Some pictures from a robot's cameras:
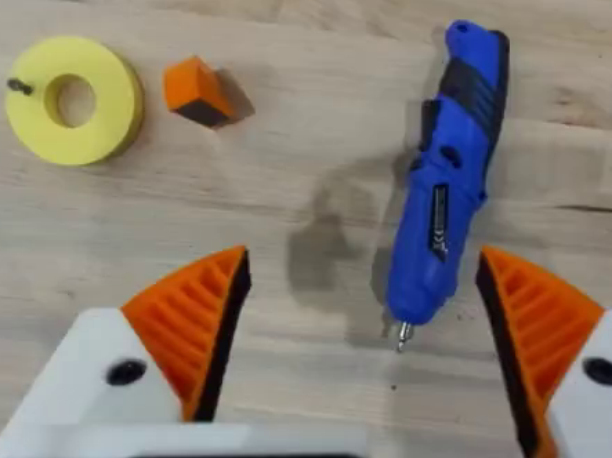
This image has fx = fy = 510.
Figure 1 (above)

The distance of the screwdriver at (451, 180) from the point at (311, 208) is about 105 millimetres.
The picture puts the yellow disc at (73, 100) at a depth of 377 millimetres.
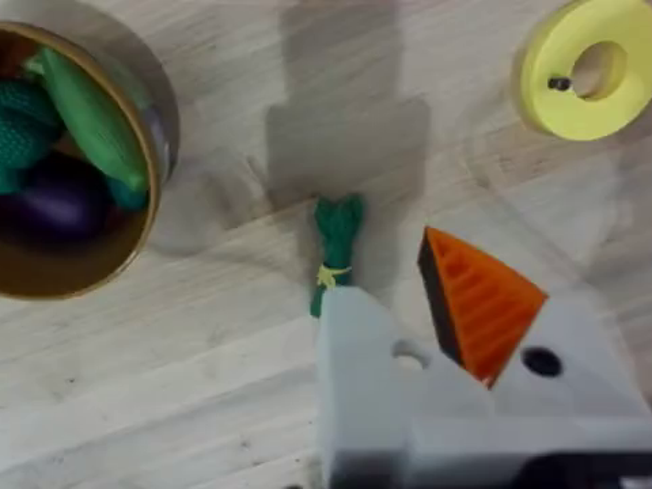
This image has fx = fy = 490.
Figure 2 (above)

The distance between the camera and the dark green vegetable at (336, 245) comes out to 356 millimetres.
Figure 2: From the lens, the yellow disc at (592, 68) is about 345 millimetres away.
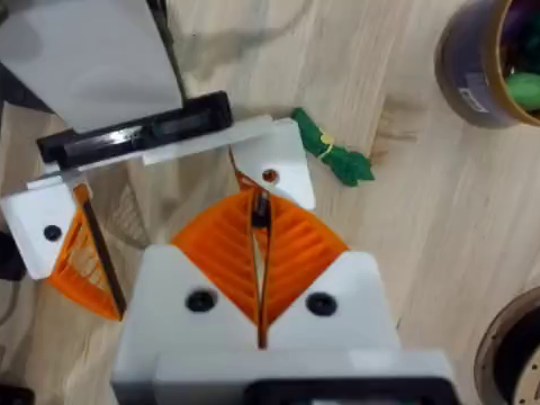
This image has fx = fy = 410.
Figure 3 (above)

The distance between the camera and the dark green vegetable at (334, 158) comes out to 411 millimetres.
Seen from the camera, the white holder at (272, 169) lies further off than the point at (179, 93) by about 34 millimetres.
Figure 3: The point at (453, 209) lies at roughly 465 millimetres from the camera.
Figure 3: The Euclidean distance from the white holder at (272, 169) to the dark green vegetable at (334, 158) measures 187 millimetres.
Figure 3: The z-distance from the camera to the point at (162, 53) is 179 millimetres.
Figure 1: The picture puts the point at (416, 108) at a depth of 360 millimetres.
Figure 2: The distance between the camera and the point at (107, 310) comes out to 367 millimetres.
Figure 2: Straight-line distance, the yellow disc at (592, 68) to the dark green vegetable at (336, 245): 210 millimetres.
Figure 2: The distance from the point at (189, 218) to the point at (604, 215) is 312 millimetres.
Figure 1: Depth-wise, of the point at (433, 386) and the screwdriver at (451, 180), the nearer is the screwdriver at (451, 180).
